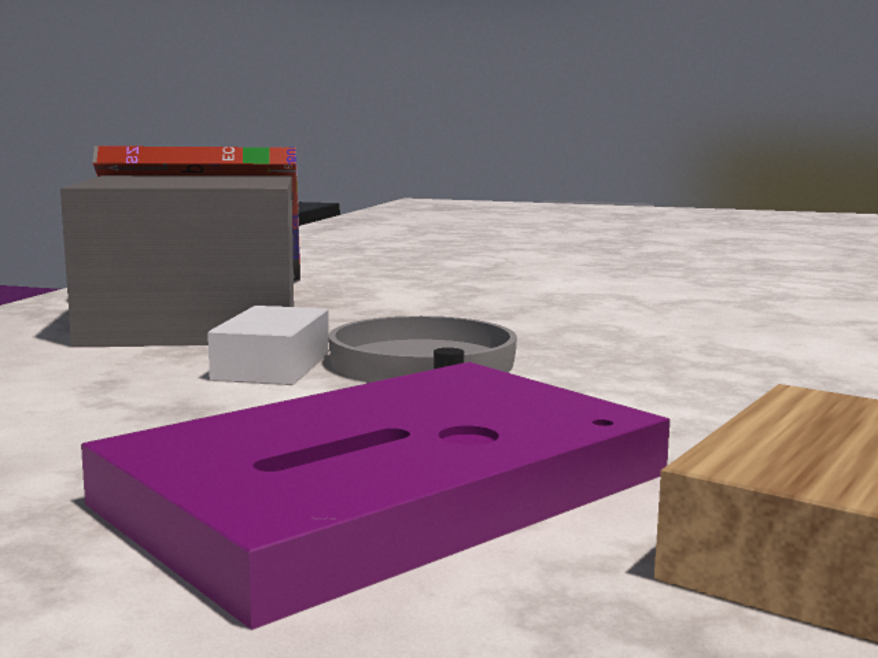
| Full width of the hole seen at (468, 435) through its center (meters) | 0.020 m |
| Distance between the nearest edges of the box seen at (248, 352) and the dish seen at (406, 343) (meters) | 0.004 m |
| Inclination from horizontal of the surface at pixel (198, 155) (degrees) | 51° |
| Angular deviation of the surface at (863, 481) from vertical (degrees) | 90° |
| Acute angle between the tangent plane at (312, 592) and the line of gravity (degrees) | 0° |
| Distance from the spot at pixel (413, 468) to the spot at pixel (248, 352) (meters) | 0.183 m |
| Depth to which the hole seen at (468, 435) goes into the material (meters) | 0.003 m |
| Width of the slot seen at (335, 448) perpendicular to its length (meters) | 0.012 m |
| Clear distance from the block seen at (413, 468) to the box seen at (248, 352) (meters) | 0.077 m |
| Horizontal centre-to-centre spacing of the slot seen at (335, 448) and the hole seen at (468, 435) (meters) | 0.044 m |
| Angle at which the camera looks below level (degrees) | 12° |
